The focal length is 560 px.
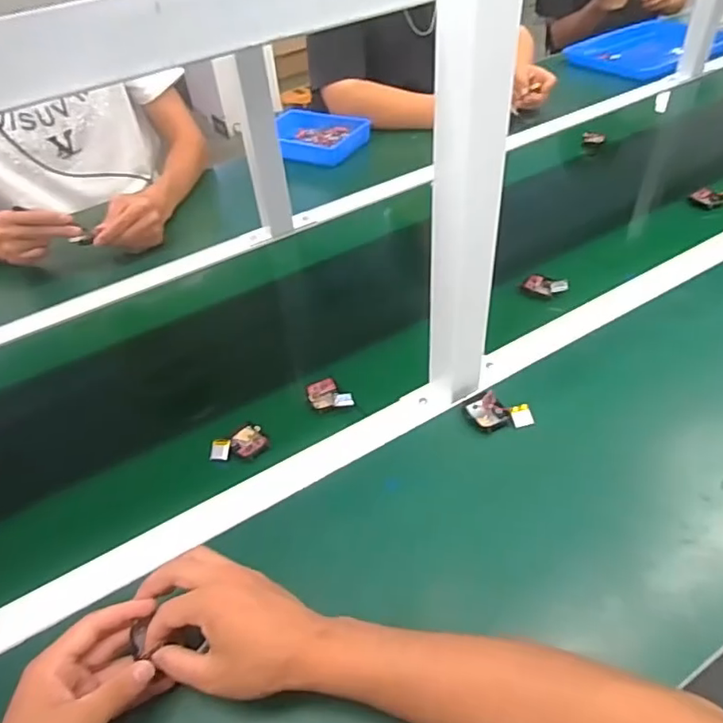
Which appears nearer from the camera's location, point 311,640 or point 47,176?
point 311,640

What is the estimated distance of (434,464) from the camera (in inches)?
20.97

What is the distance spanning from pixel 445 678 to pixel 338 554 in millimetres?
154

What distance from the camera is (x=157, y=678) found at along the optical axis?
0.391 metres

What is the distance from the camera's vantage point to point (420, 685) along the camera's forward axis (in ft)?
1.157

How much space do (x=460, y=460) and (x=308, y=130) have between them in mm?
822

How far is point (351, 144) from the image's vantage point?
1036mm

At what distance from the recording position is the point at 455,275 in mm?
495

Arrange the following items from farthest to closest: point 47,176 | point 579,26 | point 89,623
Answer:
1. point 579,26
2. point 47,176
3. point 89,623

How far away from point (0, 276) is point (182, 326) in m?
0.325

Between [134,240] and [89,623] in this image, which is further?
[134,240]

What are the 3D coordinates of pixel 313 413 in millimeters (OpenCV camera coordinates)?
(-52, 57, 594)

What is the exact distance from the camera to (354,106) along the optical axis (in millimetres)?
1110

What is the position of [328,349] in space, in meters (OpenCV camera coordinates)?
(-0.063, -0.022, 1.047)

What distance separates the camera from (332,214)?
35.68 inches

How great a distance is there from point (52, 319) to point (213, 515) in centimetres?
47.1

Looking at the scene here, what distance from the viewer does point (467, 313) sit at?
1.721 ft

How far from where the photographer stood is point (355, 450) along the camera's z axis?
558 mm

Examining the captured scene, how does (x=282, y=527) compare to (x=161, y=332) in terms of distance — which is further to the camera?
(x=161, y=332)

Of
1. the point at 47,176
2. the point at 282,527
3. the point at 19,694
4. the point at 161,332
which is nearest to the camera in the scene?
the point at 19,694

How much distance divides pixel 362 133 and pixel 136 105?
414 mm

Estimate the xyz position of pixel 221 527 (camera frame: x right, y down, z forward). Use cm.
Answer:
(-12.7, 15.1, 49.5)

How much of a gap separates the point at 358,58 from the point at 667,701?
1130mm
